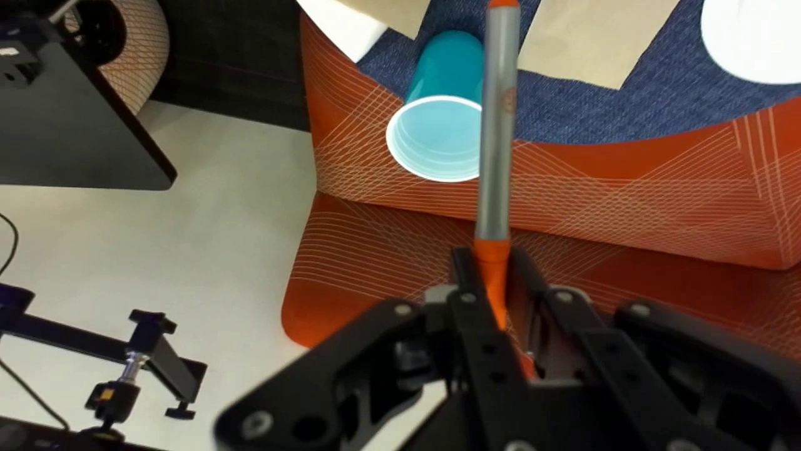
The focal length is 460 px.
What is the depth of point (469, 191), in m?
1.003
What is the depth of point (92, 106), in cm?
39.0
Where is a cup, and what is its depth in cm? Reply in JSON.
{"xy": [446, 69], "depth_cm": 37.7}
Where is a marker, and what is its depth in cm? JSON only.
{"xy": [496, 132], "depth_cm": 15.5}
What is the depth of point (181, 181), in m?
1.265
